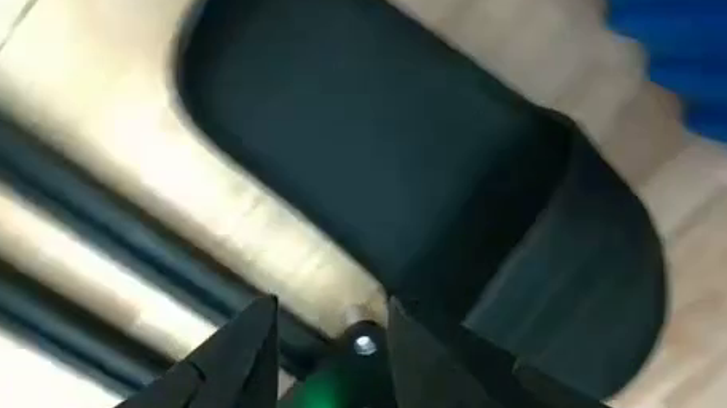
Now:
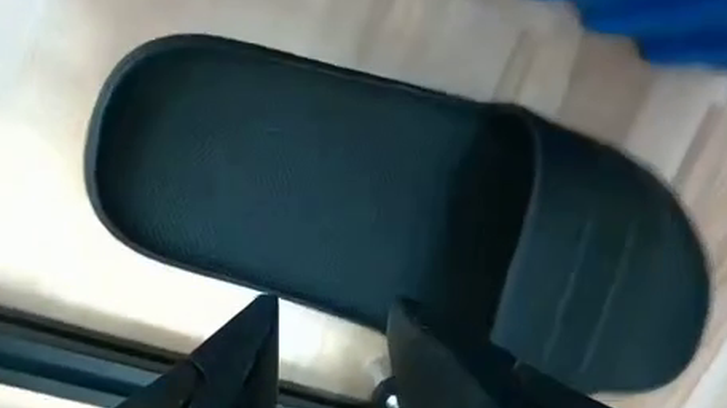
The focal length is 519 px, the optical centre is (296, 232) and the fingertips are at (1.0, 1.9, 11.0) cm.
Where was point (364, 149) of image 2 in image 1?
[423, 109]
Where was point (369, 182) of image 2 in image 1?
[415, 140]
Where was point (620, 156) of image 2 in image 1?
[635, 197]
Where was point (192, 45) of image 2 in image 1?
out of view
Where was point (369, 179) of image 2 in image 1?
[416, 137]
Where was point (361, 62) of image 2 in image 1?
[449, 31]
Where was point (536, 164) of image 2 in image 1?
[565, 176]
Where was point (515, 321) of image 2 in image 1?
[492, 314]
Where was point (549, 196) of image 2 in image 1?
[563, 210]
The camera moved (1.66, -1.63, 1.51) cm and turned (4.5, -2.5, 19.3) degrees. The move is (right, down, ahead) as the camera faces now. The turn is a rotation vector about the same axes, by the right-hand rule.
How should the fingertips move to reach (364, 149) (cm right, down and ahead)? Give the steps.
Match in image 1: (423, 109)
Lens distortion: small
Corrected for the turn = (423, 109) rotated by (-4.5, 2.5, -19.3) degrees = (403, 111)
Parallax in x = 403 - 364 = 39 px
Pixels from centre = 403 - 296 = 107 px
Depth = (focal length * move right - pixels from centre * move ahead) / parallax = (519 * 1.66 - 107 * 1.51) / 39 = (861.54 - 161.57) / 39 = 699.97 / 39 = 17.9 cm
Right of the camera = (x - centre x) * depth / focal length = (364 - 296) * 17.9 / 519 = 2.3 cm
Down from the camera = (y - centre y) * depth / focal length = (149 - 232) * 17.9 / 519 = -2.9 cm
Offset = (right, down, depth) - fingertips = (2.3, -2.9, 17.9) - (1.0, 1.9, 11.0) = (1.3, -4.8, 6.9) cm
Between the fingers? no
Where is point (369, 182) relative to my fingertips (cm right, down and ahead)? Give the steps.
Match in image 1: (415, 140)
Lens distortion: small
Corrected for the turn = (415, 140) rotated by (-4.5, 2.5, -19.3) degrees = (407, 143)
Parallax in y = 143 - 182 = -39 px
Pixels from centre = 143 - 232 = -89 px
Depth = (focal length * move down - pixels from centre * move ahead) / parallax = (519 * (-1.63) - (-89) * 1.51) / (-39) = (-845.97 - (-134.39)) / (-39) = -711.58 / (-39) = 18.2 cm
Right of the camera = (x - centre x) * depth / focal length = (369 - 296) * 18.2 / 519 = 2.6 cm
Down from the camera = (y - centre y) * depth / focal length = (182 - 232) * 18.2 / 519 = -1.8 cm
Offset = (right, down, depth) - fingertips = (2.6, -1.8, 18.2) - (1.0, 1.9, 11.0) = (1.6, -3.7, 7.2) cm
Between the fingers? no
